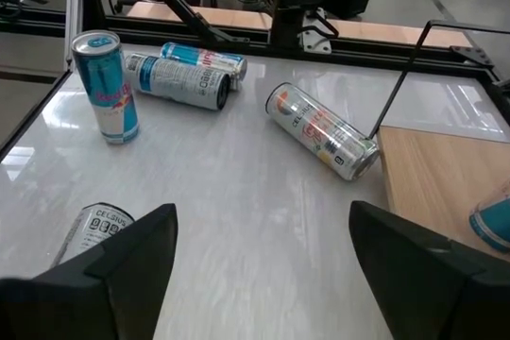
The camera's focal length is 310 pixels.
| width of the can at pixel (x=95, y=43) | 4.7 centimetres |
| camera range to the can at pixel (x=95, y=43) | 33.0 centimetres |
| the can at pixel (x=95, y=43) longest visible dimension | 13.9 centimetres |
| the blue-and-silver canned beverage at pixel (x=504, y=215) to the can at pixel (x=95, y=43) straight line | 43.1 centimetres |
